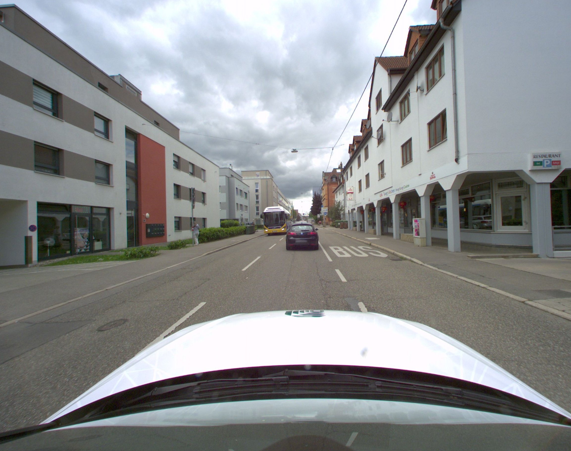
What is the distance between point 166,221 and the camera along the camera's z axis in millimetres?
21537

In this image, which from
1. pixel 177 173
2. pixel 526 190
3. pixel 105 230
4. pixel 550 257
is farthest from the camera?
pixel 177 173

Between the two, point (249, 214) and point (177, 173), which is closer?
point (177, 173)

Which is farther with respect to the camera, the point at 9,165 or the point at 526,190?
the point at 9,165

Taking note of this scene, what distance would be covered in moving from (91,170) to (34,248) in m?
4.98

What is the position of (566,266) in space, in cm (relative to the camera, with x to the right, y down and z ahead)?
(819, 119, 645)

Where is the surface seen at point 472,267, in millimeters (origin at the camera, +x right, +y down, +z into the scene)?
(5733, 1255, 6965)

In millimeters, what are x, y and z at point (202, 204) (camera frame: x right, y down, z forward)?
(-9643, -2426, 28727)

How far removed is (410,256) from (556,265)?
4.02 meters

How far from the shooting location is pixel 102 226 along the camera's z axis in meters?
16.7

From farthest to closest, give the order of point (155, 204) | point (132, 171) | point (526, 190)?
point (155, 204)
point (132, 171)
point (526, 190)

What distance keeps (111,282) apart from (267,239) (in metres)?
15.5

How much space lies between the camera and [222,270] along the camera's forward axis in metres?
8.05

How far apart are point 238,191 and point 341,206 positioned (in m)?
19.9

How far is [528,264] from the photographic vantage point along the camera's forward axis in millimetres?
7034

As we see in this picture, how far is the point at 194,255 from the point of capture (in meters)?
12.4

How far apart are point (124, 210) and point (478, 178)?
20519 mm

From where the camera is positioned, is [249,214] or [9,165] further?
[249,214]

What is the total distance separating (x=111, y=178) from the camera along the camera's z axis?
619 inches

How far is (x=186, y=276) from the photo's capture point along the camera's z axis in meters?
7.68

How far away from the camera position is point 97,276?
25.6 ft

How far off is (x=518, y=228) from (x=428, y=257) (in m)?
4.99

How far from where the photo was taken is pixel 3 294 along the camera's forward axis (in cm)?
596
